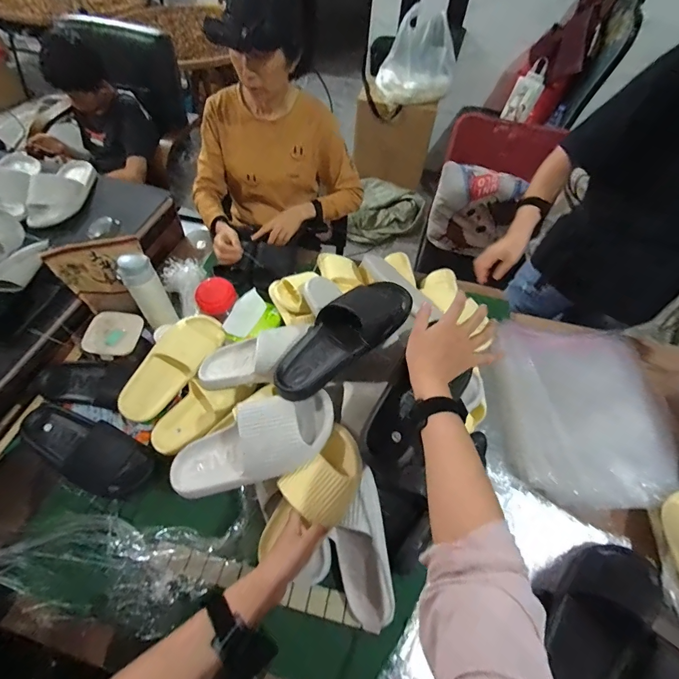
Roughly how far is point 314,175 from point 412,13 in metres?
1.257

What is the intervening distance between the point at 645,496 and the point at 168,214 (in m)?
1.251

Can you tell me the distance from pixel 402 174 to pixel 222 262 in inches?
58.05

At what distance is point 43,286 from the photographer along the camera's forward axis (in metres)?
0.783

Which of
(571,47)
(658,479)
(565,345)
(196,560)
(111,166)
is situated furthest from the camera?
(571,47)

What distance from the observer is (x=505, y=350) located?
2.706ft

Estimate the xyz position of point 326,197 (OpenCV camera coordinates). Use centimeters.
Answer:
(-3.9, -41.3, 106.2)

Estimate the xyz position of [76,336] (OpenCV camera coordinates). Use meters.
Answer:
(-0.586, -0.006, 0.810)

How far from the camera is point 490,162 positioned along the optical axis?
5.774 feet

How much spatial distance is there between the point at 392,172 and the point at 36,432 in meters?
1.944

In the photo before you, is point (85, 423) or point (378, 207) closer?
point (85, 423)

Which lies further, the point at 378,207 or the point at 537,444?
the point at 378,207

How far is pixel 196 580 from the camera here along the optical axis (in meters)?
0.593

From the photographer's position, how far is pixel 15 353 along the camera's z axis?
2.347 ft

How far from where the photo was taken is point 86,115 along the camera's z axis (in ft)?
4.414

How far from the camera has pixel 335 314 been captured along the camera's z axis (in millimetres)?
588

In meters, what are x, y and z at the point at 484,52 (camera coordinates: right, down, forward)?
(0.712, -1.404, 1.781)

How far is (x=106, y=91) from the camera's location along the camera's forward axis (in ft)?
4.282

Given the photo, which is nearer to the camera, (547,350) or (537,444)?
(537,444)

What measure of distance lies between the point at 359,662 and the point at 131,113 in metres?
1.741

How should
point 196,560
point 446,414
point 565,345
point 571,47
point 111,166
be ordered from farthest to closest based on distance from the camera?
point 571,47
point 111,166
point 565,345
point 196,560
point 446,414

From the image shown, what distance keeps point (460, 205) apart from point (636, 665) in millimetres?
1226

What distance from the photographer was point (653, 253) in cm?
81.2
